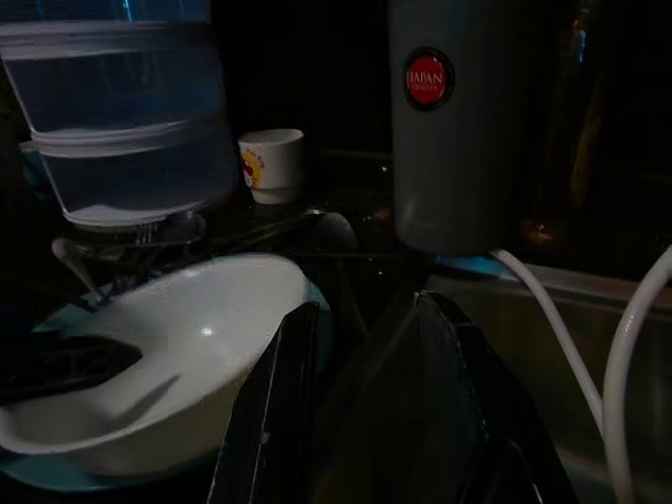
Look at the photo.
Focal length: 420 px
> Which border of the frame, left or right, lies furthest from the white bowl at (202,322)?
Right.
> Pulling the white bowl at (202,322) toward the side edge of the photo it's farthest from: left or right?
Right.
